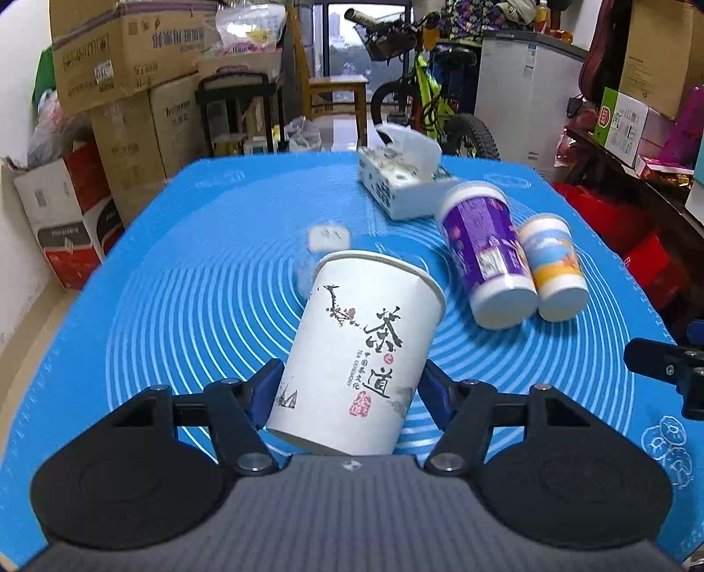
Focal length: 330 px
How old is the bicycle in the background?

The photo doesn't show the bicycle's age, so I can't tell.

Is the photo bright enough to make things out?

Yes, the scene is well lit and the objects are easy to make out.

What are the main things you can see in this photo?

A black gripper holding a paper cup, a blue table surface with two labelled containers and a tissue box, and cardboard boxes, a chair and a bicycle behind it.

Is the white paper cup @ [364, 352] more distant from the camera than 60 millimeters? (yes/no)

yes

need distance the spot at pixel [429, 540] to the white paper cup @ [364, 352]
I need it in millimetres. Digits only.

74

